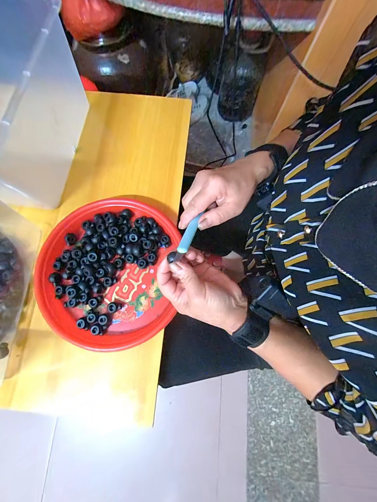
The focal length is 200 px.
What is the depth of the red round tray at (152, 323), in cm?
32.9
